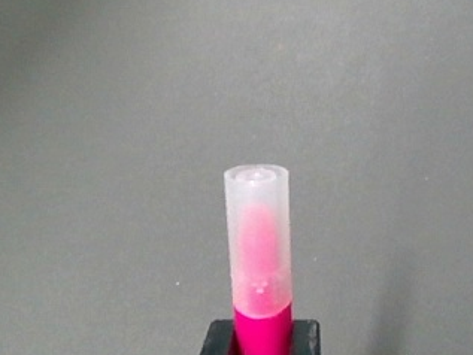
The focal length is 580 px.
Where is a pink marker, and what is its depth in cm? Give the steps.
Position in the image: (257, 190)
Edge pixels: (237, 340), (290, 338)
Size in the image = sqrt((290 - 237)^2 + (340 - 338)^2) = 53 px
True size ≈ 1.3 cm
Depth = focal length * true size / size in the image = 580 * 1.3 / 53 = 14.2 cm
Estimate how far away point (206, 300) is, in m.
0.30
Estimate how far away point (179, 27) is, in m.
0.42
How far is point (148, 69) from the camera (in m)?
0.40
